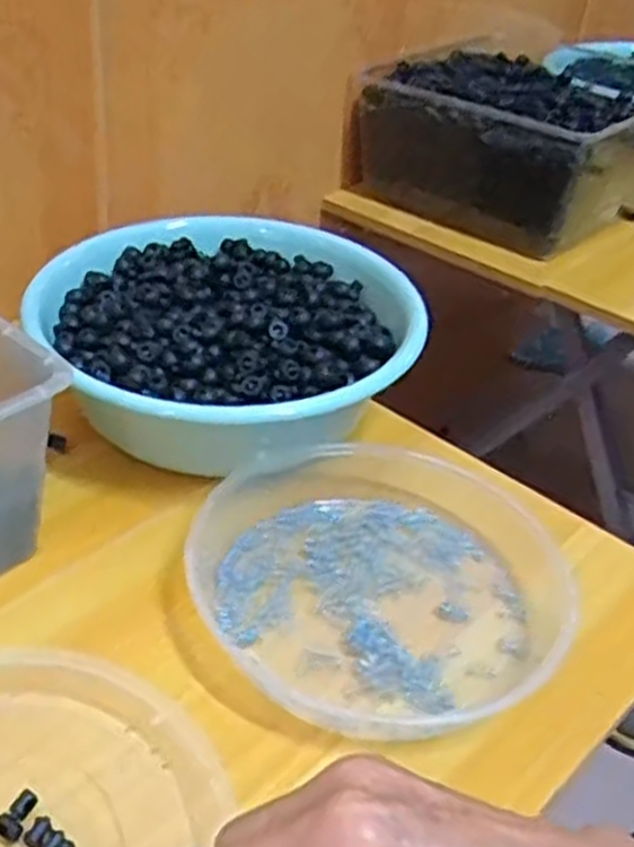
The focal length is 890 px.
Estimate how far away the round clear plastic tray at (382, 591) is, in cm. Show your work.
Opposite edges: (186, 586), (578, 586)
Actual size ≈ 24.7 cm
Apparent size = 578 − 186 = 392 px
Distance = focal length × actual size / apparent size = 890 × 24.7 / 392 = 56.1 cm
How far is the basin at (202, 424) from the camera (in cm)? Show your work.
Opposite edges: (22, 330), (428, 330)
Actual size ≈ 32.6 cm
Apparent size = 428 − 22 = 406 px
Distance = focal length × actual size / apparent size = 890 × 32.6 / 406 = 71.5 cm
